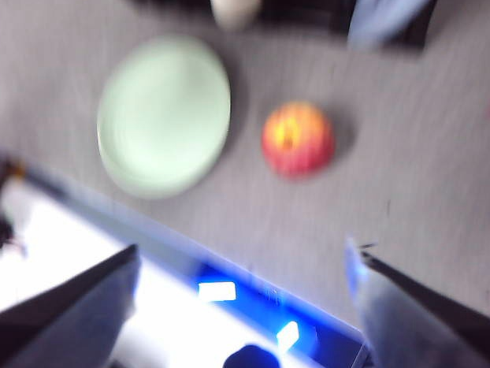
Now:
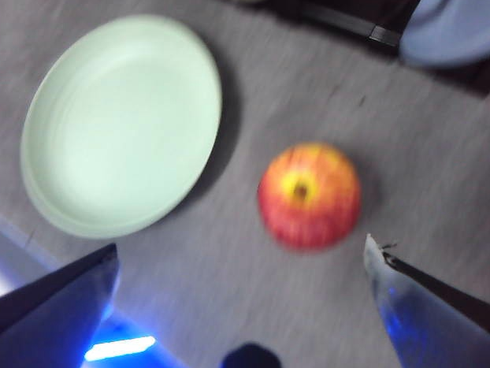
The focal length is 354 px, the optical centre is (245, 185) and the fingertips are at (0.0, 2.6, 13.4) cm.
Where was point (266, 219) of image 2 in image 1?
[268, 158]
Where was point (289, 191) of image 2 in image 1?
[280, 138]
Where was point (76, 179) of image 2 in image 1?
[138, 154]
